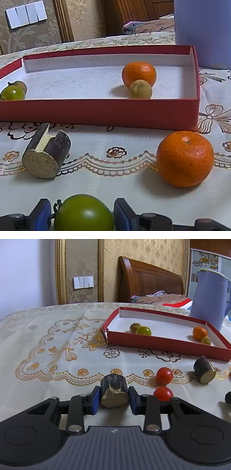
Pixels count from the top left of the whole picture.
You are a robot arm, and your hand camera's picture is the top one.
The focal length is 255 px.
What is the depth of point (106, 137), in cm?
25.3
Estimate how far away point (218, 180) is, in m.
0.174
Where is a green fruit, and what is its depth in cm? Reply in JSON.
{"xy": [84, 225], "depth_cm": 12.3}
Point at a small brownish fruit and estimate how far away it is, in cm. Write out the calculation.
Position in the image: (140, 89)
Endpoints: (128, 89), (152, 89)
Size in pixels = 152 − 128 = 24 px
Actual size ≈ 2.7 cm
Depth = focal length × actual size ÷ size in pixels = 255 × 2.7 ÷ 24 = 28.7 cm
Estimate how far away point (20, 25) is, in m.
0.990
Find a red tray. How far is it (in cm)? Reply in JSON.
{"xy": [76, 116], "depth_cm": 27.2}
